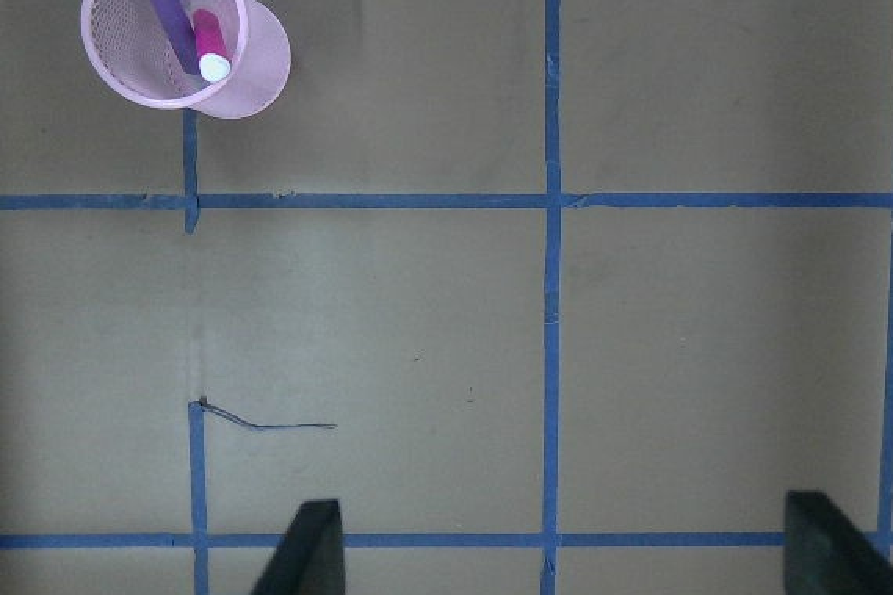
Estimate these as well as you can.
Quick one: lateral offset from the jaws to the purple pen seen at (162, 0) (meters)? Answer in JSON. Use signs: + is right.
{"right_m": -0.193}
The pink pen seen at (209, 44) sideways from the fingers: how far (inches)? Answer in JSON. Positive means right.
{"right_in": -7.1}
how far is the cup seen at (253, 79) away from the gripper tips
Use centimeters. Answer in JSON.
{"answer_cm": 35.0}
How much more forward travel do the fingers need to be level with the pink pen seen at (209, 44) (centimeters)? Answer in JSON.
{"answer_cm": 26.9}
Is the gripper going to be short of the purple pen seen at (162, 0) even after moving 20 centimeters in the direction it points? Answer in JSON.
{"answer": true}
